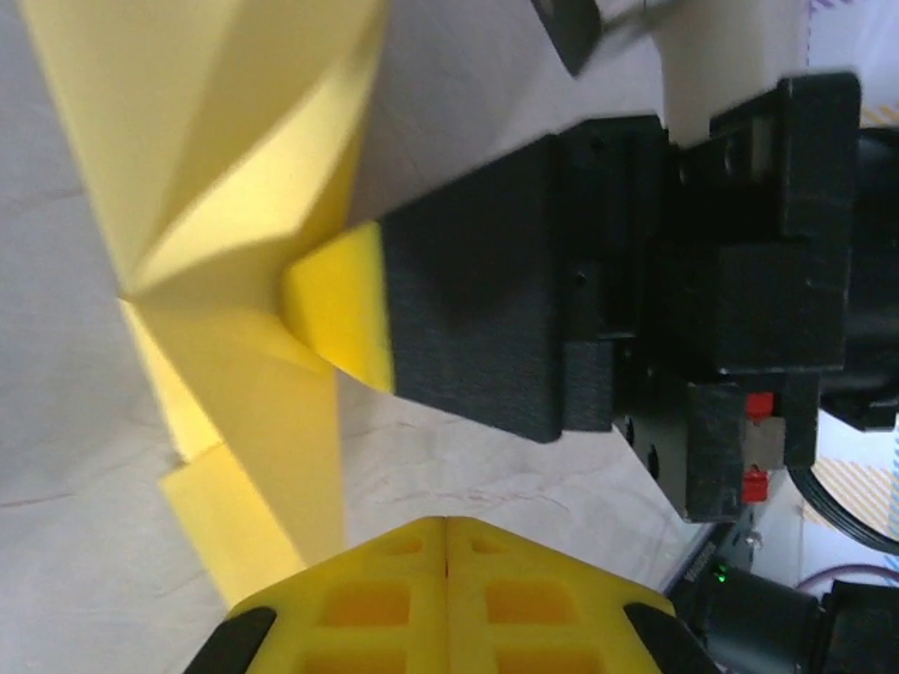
the yellow paper at (214, 115) horizontal side vs hand = Left
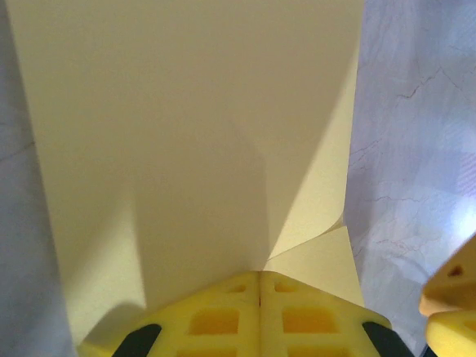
the yellow paper at (189, 94) horizontal side vs hand = Left
